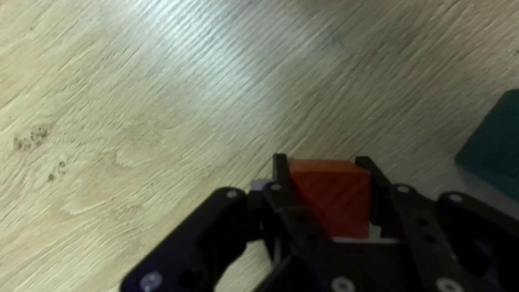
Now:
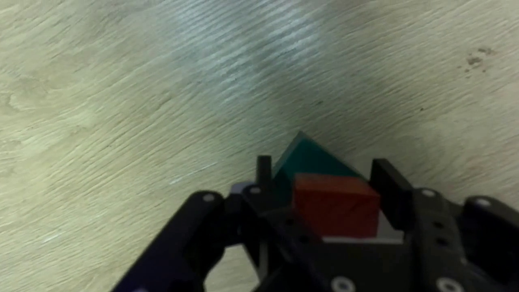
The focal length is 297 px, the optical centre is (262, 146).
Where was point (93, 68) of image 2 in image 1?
[212, 90]
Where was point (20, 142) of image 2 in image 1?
[140, 206]
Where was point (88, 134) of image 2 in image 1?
[223, 173]
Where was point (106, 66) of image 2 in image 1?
[228, 83]
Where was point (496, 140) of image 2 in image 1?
out of view
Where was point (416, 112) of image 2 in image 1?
out of view
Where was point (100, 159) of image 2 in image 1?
hidden
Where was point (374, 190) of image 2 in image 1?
on the gripper
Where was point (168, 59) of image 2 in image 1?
[305, 52]
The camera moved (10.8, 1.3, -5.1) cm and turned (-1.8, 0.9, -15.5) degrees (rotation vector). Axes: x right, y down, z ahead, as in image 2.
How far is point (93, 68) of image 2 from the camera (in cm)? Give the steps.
In image 1: (212, 90)
Lens distortion: small
Without the rotation = (212, 90) rotated by (1.8, -0.9, 15.5) degrees = (225, 68)
Shift in x = 225 − 93 = 132 px
Pixels from centre = 225 − 262 = -37 px
Depth = (focal length × move right − pixels from centre × move ahead) ÷ shift = (297 × 10.8 − (-37) × (-5.1)) ÷ 132 = (3207.6 − 188.7) ÷ 132 = 3018.9 ÷ 132 = 22.9 cm
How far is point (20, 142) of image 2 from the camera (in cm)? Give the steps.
In image 1: (140, 206)
Lens distortion: small
Without the rotation = (140, 206) rotated by (1.8, -0.9, 15.5) degrees = (125, 161)
Shift in x = 125 − 20 = 105 px
Pixels from centre = 125 − 262 = -137 px
Depth = (focal length × move right − pixels from centre × move ahead) ÷ shift = (297 × 10.8 − (-137) × (-5.1)) ÷ 105 = (3207.6 − 698.7) ÷ 105 = 2508.9 ÷ 105 = 23.9 cm
